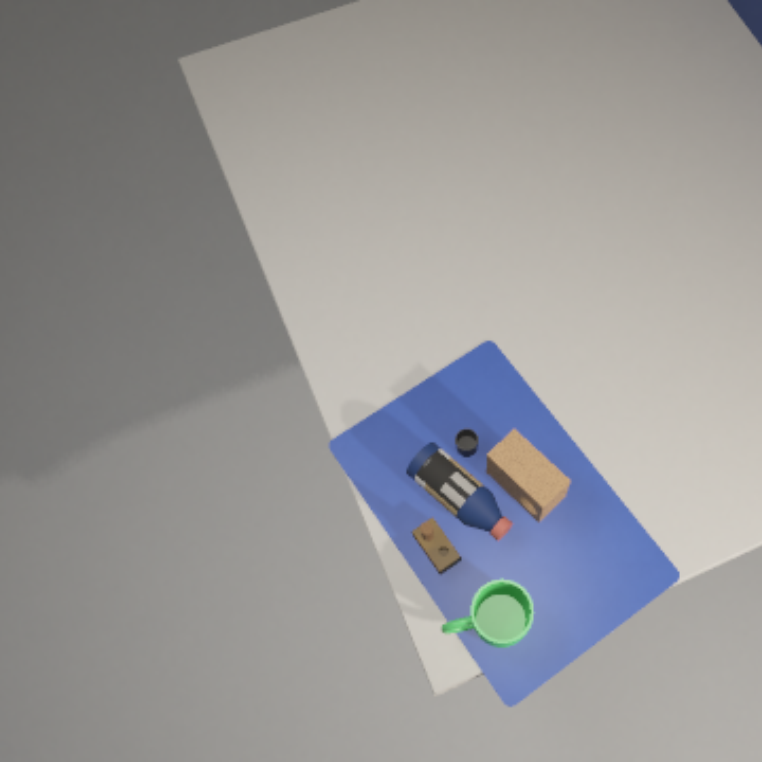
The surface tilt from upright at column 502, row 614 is 90 degrees.
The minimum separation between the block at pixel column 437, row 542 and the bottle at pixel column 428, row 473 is 1.9 cm.
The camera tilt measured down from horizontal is 65 degrees.
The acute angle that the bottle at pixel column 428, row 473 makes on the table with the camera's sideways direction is 44 degrees.
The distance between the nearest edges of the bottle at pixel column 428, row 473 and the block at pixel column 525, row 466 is 2.1 cm.
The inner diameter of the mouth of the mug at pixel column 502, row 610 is 6.8 cm.
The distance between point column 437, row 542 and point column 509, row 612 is 12.5 cm.
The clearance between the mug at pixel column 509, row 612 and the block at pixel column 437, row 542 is 5.3 cm.
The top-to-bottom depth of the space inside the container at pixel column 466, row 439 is 2.5 cm.
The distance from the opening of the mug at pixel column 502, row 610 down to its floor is 6.0 cm.
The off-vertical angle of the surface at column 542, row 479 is 90 degrees.
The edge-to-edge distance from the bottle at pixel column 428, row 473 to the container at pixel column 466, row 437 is 1.7 cm.
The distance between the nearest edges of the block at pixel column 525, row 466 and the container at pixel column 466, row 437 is 2.8 cm.
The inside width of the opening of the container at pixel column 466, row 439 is 2.8 cm.
